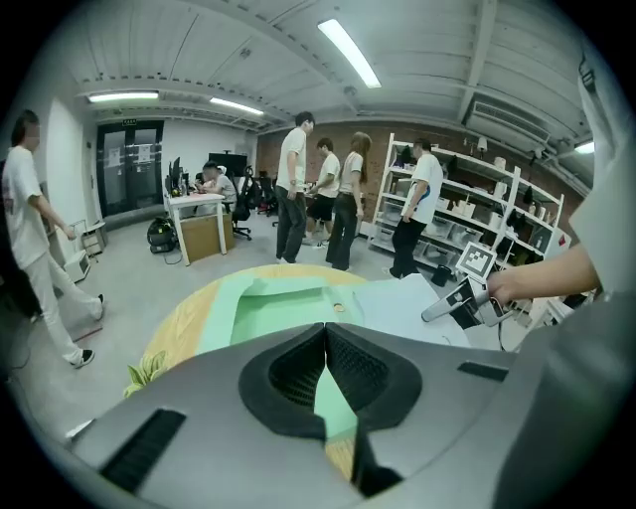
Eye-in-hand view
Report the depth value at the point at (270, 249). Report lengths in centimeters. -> Around 215.8 cm.
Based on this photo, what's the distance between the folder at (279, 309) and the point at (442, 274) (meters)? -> That's roughly 2.389 m.
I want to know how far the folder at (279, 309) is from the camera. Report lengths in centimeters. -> That's 32.3 cm.
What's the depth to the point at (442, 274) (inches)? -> The camera is 70.8 in from the point at (442, 274).
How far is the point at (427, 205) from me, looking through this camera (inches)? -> Depth: 49.5 in.
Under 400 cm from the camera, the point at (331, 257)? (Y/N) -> Y.
